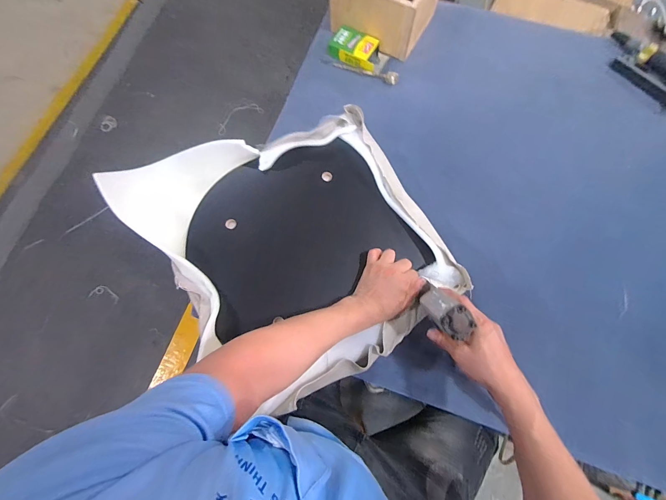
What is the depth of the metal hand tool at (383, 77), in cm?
75.4
